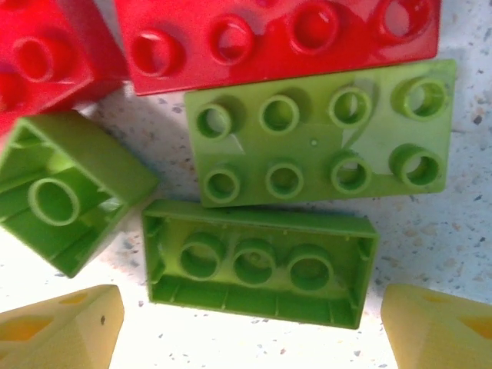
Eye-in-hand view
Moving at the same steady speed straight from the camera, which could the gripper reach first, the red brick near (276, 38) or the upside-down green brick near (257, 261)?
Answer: The red brick.
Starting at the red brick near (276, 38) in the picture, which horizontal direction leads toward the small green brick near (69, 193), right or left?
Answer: Left.
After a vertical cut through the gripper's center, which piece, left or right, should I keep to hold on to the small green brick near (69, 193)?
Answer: Left.
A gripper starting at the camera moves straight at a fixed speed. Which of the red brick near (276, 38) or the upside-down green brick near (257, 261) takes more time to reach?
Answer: The upside-down green brick.
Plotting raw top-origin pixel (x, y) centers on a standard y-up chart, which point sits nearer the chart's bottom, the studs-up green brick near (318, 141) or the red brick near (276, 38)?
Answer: The red brick.
